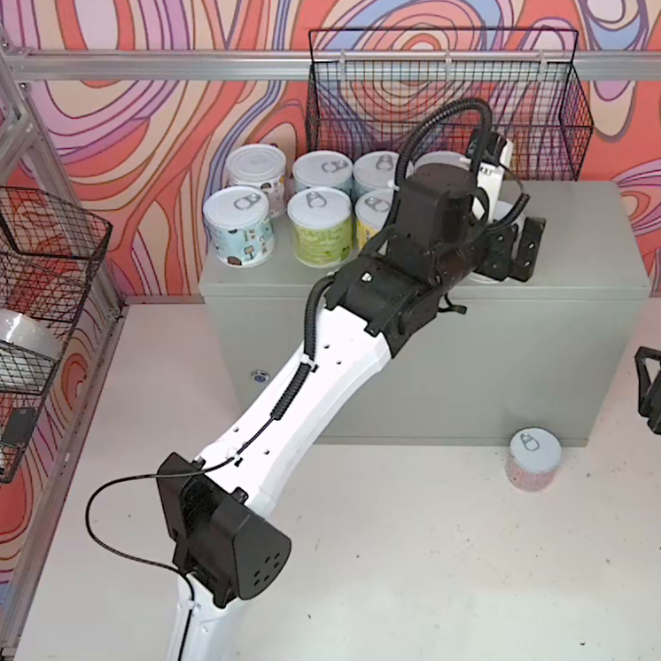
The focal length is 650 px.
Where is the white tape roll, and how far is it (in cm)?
(3, 346), 70.8 cm
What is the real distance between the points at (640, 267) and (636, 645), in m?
0.487
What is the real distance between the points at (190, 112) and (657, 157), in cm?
74.3
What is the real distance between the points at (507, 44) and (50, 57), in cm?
64.0
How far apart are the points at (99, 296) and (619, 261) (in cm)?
93.2
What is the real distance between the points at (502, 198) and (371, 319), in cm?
21.7
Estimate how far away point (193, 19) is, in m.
0.894
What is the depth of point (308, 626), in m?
0.860
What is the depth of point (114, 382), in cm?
112.6
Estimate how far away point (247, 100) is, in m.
0.979
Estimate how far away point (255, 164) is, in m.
0.810
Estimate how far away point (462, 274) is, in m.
0.649
